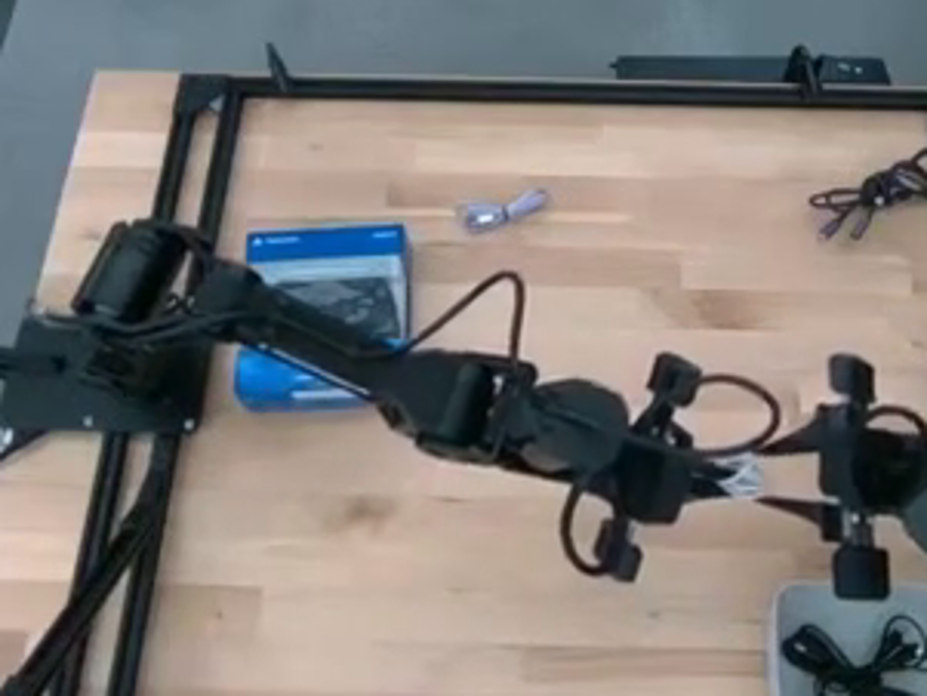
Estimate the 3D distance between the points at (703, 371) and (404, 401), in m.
0.229
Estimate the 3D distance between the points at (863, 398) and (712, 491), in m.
0.143
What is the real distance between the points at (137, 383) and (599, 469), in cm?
44.9
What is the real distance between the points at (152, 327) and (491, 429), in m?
0.243
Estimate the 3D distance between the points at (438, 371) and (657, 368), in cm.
17.8
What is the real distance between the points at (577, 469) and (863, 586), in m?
0.224
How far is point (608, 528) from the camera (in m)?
0.791
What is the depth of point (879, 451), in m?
0.703
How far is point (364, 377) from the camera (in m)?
0.701
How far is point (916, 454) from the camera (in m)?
0.711
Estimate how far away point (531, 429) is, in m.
0.682
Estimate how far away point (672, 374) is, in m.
0.760
